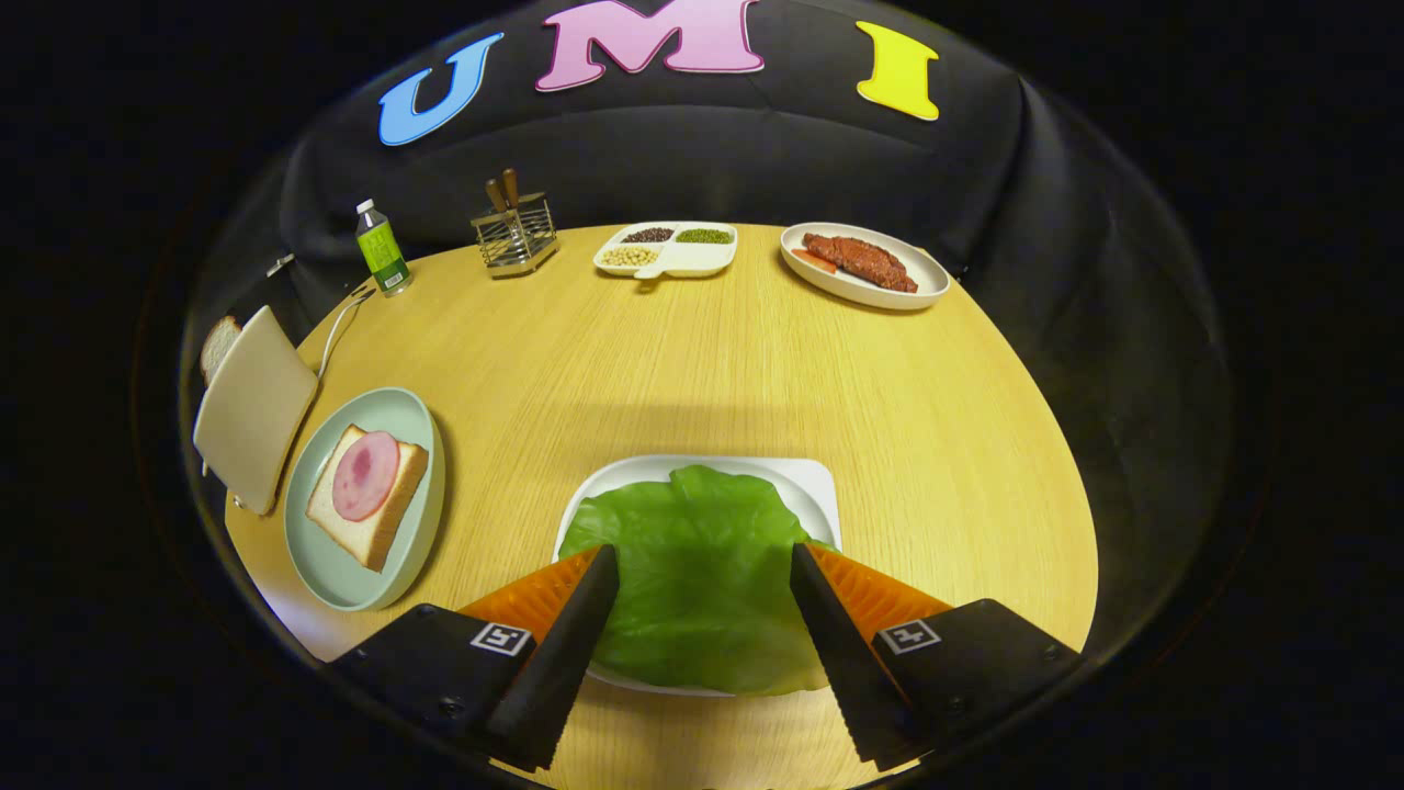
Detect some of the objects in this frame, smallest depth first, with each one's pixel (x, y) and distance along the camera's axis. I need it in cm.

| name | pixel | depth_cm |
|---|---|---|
| green lettuce leaf | [704, 598] | 14.0 |
| white plate | [805, 486] | 18.2 |
| white plate | [931, 280] | 34.0 |
| cooked meat | [873, 263] | 34.4 |
| metal wire rack | [517, 240] | 36.1 |
| white divided dish | [676, 259] | 36.7 |

